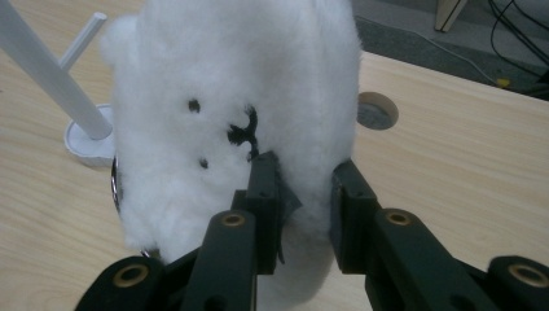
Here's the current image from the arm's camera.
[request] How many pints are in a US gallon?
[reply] Eight pints
[request] Depth ordering question: the spot at pixel (431,39) in front of the spot at pixel (358,217) relative to the camera?
[reply] nope
[request] Estimate depth: the plush near (240,83). Answer in metres.
[reply] 0.090 meters
[request] What's the camera depth reading for the spot at pixel (438,39) (metres)?
[reply] 1.359 meters
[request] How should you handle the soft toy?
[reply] I should grip it gently but firmly, since it's soft and squashes easily, and avoid snagging its fluffy fabric.
[request] Checking: how far is the spot at pixel (396,206) from my camera right now (metres)?
[reply] 0.236 meters
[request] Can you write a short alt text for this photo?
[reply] A black robot gripper around part of a fluffy white plush toy on a light wooden table.
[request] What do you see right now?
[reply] I see a fluffy white plush toy with a small black stitched face between my black gripper fingers, on a light wood tabletop with a white stand beside it and some cables in the background.
